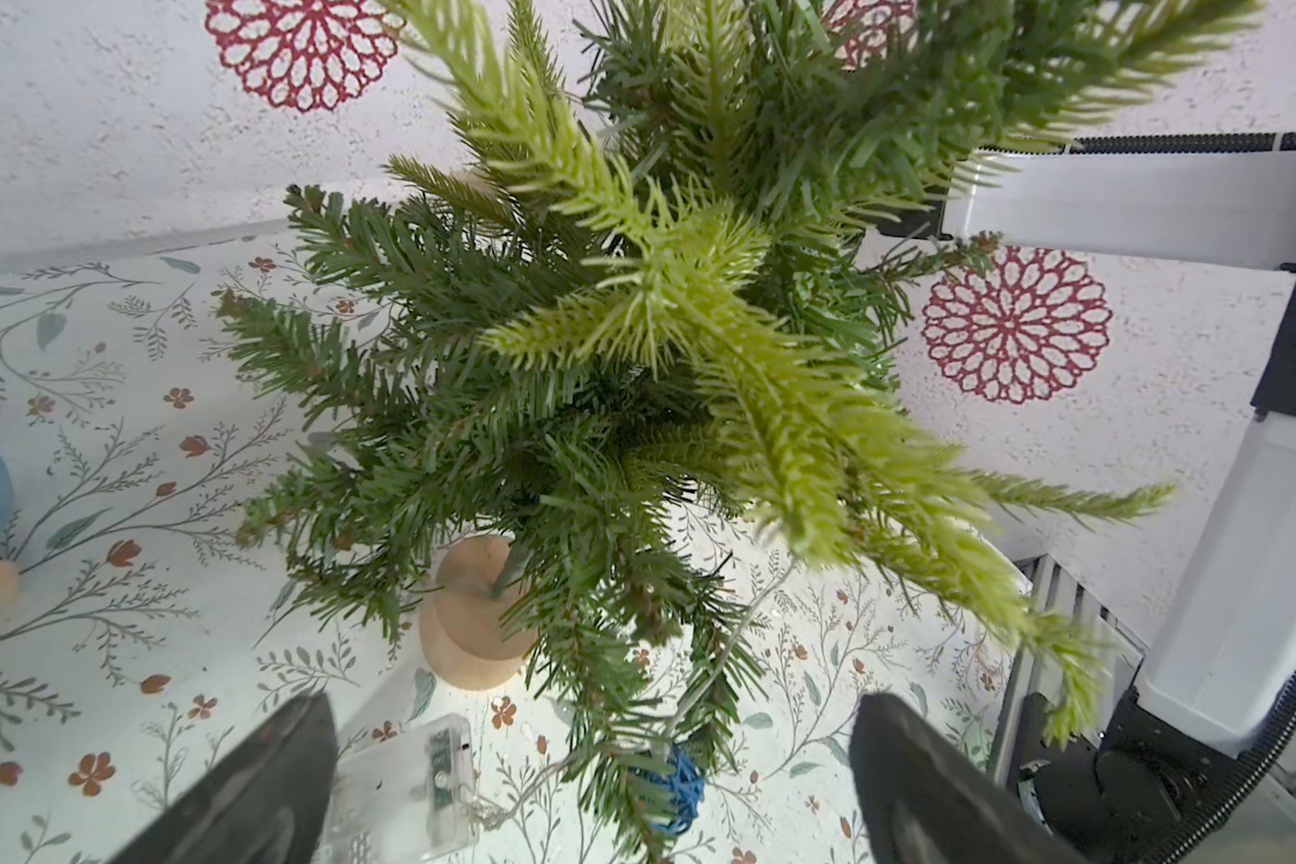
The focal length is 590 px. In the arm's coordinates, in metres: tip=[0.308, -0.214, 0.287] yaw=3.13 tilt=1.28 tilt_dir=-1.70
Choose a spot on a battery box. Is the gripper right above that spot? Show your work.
Battery box: at (397, 791)
Going straight down, the gripper lands: below the image
Offset right in the image ≈ -0.013 m
Offset up in the image ≈ 0.042 m
Image right, in the arm's axes = (cos(yaw), sin(yaw)) = (cos(3.13), sin(3.13)) = (-1.000, 0.012)
Image up, in the arm's axes = (-sin(yaw), cos(yaw)) = (-0.012, -1.000)
Move = offset right × image right + offset up × image up = -0.013 × (-1.000, 0.012) + 0.042 × (-0.012, -1.000) = (0.012, -0.042) m
Goal = tip + move = (0.308, -0.214) + (0.012, -0.042) = (0.320, -0.256) m
Length of the move = √(0.012² + (-0.042)²) = 0.044 m
Lined up (within 0.02 m)? 0.044 ≥ 0.02, so no
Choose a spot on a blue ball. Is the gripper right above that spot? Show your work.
Blue ball: at (676, 783)
Going straight down, the gripper lands: below the image
Offset right in the image ≈ 0.063 m
Offset up in the image ≈ 0.020 m
Image right, in the arm's axes = (cos(yaw), sin(yaw)) = (cos(3.13), sin(3.13)) = (-1.000, 0.012)
Image up, in the arm's axes = (-sin(yaw), cos(yaw)) = (-0.012, -1.000)
Move = offset right × image right + offset up × image up = 0.063 × (-1.000, 0.012) + 0.020 × (-0.012, -1.000) = (-0.063, -0.019) m
Goal = tip + move = (0.308, -0.214) + (-0.063, -0.019) = (0.245, -0.233) m
Length of the move = √((-0.063)² + (-0.019)²) = 0.066 m
Lined up (within 0.02 m)? 0.066 ≥ 0.02, so no
